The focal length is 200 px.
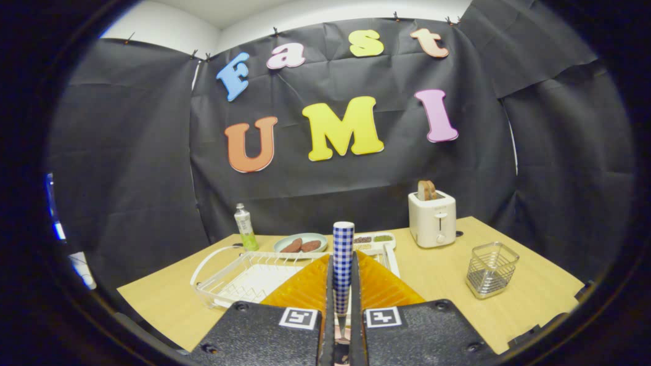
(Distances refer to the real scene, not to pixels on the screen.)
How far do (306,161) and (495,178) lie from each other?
37.09 inches

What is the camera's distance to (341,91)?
853 millimetres

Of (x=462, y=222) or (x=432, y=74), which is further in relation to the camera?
(x=432, y=74)

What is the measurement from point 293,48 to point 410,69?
0.66 metres

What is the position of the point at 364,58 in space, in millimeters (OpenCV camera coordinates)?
(181, -731, 812)

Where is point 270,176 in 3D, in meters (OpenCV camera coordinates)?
(-0.270, -0.035, 0.945)

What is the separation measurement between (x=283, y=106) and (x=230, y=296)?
3.034 ft

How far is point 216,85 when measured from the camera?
3.148 feet

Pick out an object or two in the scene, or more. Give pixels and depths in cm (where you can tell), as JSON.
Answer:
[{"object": "wooden table", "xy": [436, 283], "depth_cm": 33.4}, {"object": "small clear bottle", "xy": [244, 227]}, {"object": "white divided tray", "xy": [375, 239], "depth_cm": 66.2}, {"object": "white wire dish rack", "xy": [230, 273]}, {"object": "spoon", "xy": [343, 246]}, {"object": "small metal wire basket", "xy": [491, 268]}]

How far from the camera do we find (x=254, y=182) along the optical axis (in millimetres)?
963

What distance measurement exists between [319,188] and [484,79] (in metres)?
1.14

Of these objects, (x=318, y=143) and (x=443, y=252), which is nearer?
(x=443, y=252)

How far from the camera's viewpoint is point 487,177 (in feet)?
2.37

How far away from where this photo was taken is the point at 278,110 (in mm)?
910

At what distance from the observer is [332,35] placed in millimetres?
820

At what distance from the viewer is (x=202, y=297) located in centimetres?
29.2

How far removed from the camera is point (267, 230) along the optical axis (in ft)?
3.19

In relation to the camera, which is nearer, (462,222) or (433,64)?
(462,222)
